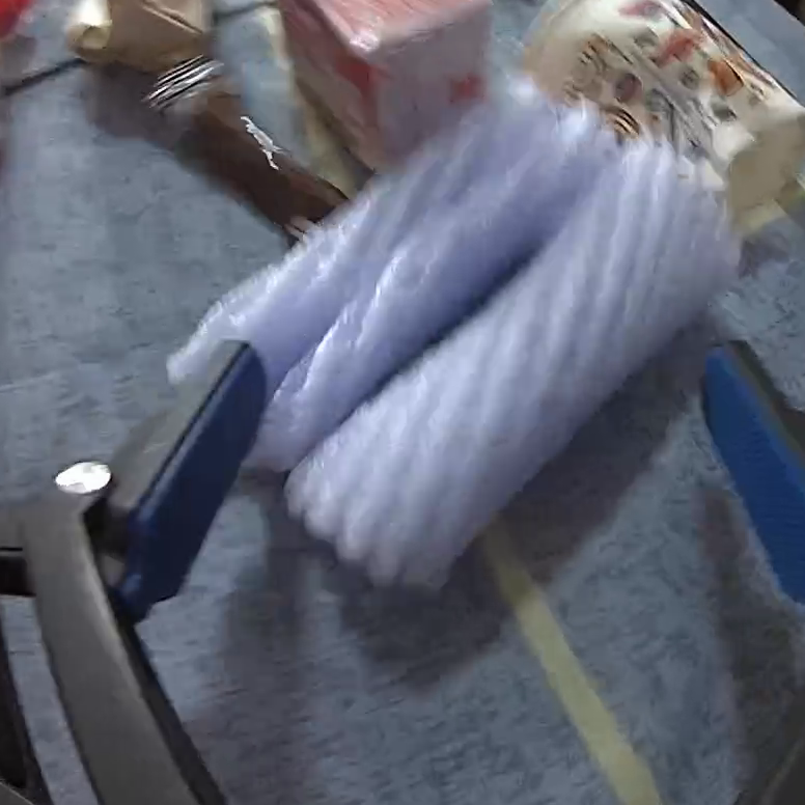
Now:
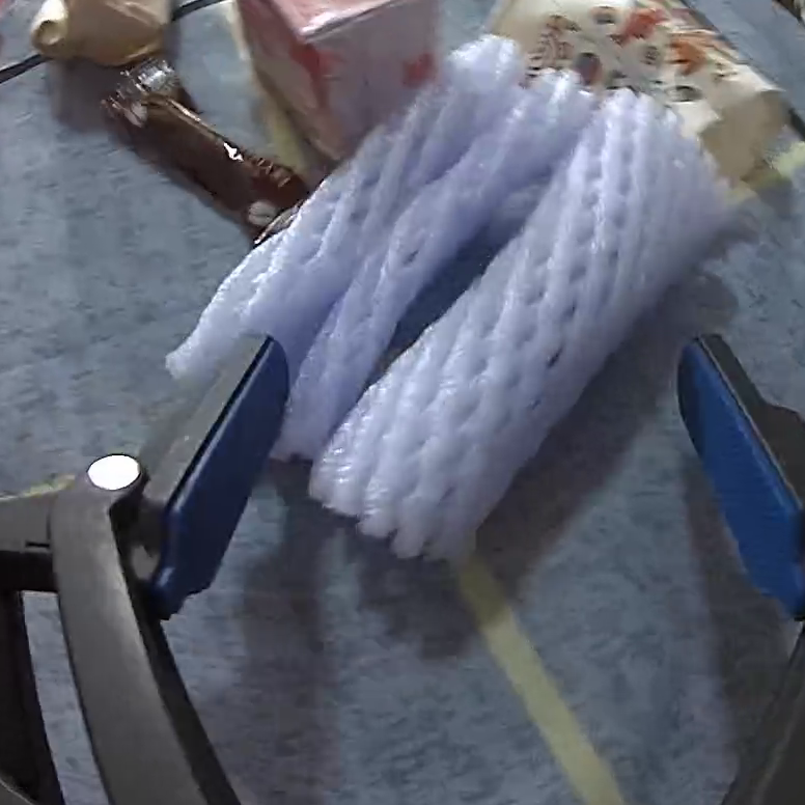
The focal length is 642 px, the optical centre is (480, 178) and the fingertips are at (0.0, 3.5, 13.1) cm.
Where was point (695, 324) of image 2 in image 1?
[728, 338]
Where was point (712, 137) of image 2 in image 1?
[745, 159]
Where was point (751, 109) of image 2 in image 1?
[784, 132]
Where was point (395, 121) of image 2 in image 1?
[440, 140]
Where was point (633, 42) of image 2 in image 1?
[672, 63]
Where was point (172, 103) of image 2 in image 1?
[213, 111]
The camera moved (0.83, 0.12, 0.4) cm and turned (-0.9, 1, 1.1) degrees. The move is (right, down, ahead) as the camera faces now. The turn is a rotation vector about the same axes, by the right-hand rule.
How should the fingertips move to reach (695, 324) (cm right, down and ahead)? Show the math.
In image 1: (728, 338)
Lens distortion: too large to triangulate
Depth by eye ≈ 15.1 cm
Right of the camera ≈ 5.4 cm
Down from the camera ≈ 3.6 cm
Offset = (right, down, depth) − fingertips = (5.4, 3.6, 15.1) − (0.0, 3.5, 13.1) = (5.4, 0.1, 2.0) cm
If I closed now, would that point be between the fingertips? no
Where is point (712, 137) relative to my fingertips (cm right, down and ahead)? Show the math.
In image 1: (745, 159)
Lens distortion: too large to triangulate
Depth by eye ≈ 16.3 cm
Right of the camera ≈ 6.2 cm
Down from the camera ≈ -1.1 cm
Offset = (right, down, depth) − fingertips = (6.2, -1.1, 16.3) − (0.0, 3.5, 13.1) = (6.2, -4.6, 3.2) cm
If I closed now, would that point be between the fingertips? no
